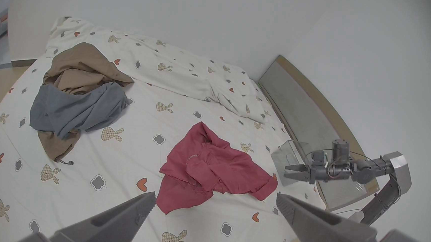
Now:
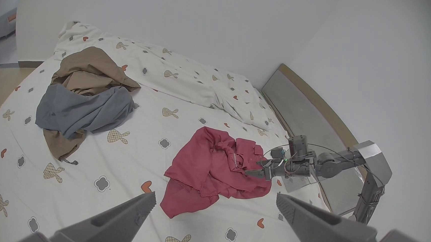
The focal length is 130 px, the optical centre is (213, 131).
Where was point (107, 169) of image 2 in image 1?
[102, 167]
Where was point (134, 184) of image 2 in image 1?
[129, 182]
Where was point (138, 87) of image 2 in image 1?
[131, 82]
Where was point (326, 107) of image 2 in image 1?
[324, 101]
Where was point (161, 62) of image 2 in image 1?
[155, 54]
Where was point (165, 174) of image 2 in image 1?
[160, 171]
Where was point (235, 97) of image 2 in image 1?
[231, 90]
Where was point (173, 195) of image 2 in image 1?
[168, 191]
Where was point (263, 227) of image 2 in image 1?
[258, 221]
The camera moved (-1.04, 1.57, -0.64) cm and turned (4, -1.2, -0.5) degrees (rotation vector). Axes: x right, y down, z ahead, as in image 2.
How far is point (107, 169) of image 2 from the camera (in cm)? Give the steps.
In image 1: (102, 167)
Lens distortion: too large to triangulate
Depth by eye ≈ 32.4 cm
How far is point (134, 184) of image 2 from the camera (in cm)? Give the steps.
In image 1: (129, 182)
Lens distortion: too large to triangulate
Depth by eye ≈ 34.0 cm
